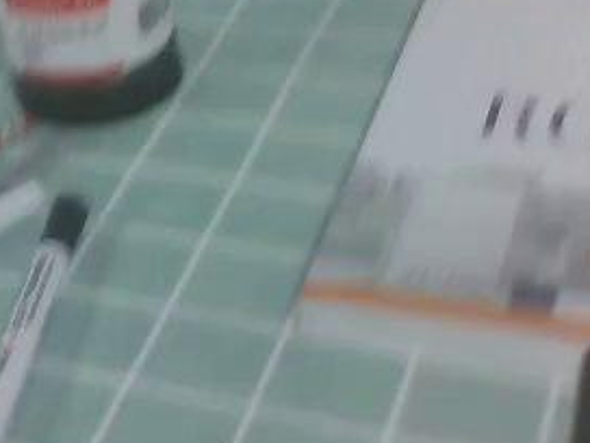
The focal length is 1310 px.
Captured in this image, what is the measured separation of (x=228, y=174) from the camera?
558 millimetres

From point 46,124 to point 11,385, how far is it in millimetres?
170

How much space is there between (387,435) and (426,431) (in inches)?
0.51

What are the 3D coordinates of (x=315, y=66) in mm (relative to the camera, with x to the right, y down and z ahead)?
(10, -73, 614)

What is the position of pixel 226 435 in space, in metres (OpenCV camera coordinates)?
(-0.023, 0.073, 0.448)

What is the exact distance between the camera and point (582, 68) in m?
0.564

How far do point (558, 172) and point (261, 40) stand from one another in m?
0.182

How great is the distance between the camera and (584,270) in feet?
1.550

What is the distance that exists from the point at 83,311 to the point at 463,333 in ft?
0.471

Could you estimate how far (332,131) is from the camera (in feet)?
1.883

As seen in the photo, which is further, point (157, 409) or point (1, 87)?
point (1, 87)

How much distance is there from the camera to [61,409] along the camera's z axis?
0.463 m

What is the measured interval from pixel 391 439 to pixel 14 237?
18.7 centimetres

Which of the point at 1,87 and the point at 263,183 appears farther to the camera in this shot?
the point at 1,87

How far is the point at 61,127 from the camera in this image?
1.941 feet

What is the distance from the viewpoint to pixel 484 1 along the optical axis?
611 mm

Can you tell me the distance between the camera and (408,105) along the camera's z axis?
0.555 meters

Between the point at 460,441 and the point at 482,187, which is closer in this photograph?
the point at 460,441

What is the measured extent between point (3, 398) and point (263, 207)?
141mm

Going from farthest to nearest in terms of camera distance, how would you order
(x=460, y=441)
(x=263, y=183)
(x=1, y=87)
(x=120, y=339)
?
1. (x=1, y=87)
2. (x=263, y=183)
3. (x=120, y=339)
4. (x=460, y=441)

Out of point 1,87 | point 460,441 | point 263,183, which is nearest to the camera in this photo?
point 460,441

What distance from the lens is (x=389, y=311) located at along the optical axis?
0.465 meters

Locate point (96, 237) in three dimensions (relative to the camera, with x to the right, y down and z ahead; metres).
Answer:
(-0.081, 0.007, 0.533)
